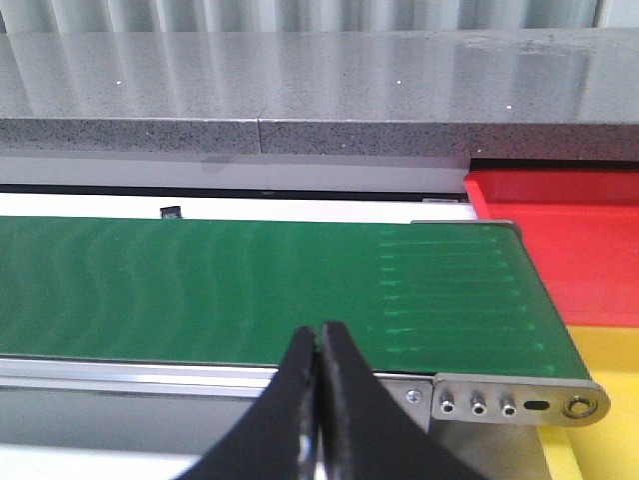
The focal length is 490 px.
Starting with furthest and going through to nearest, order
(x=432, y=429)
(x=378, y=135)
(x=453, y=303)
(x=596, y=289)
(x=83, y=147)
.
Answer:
(x=83, y=147) > (x=378, y=135) > (x=596, y=289) > (x=453, y=303) > (x=432, y=429)

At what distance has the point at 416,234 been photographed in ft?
1.159

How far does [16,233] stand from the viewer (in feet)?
1.217

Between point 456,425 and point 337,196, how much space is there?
1.123 feet

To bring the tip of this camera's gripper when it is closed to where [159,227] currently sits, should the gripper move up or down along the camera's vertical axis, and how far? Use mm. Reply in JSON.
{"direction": "up", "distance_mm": 33}

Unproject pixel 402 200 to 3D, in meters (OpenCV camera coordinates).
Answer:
(0.098, -0.032, 0.556)

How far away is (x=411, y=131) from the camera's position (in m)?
0.497

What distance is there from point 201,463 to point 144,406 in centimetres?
22.6

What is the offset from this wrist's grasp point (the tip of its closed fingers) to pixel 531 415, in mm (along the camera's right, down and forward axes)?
(100, 57, 121)

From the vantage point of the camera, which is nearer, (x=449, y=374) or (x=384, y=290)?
(x=449, y=374)

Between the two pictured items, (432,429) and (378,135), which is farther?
(378,135)

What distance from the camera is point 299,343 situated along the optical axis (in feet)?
0.335

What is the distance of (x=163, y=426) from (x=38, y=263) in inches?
5.85

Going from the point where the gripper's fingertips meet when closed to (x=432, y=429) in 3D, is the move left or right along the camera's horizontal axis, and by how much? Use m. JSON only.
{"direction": "right", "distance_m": 0.058}

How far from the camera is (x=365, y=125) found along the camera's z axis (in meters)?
0.500

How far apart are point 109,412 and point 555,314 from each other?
0.253m

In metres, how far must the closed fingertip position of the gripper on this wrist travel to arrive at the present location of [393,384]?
0.138

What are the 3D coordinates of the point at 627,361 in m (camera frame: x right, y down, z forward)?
(0.202, 0.086, 0.322)

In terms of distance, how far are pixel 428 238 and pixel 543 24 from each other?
85.3 centimetres

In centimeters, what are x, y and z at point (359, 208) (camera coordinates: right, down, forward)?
(4.8, -2.2, 54.1)

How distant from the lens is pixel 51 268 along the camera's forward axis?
13.06 inches

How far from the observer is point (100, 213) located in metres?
0.554

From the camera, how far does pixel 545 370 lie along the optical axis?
238 mm

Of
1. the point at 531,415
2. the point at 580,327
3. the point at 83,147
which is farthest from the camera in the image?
the point at 83,147

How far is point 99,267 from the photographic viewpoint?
331 mm

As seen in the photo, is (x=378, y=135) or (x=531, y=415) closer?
(x=531, y=415)

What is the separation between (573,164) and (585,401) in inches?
13.62
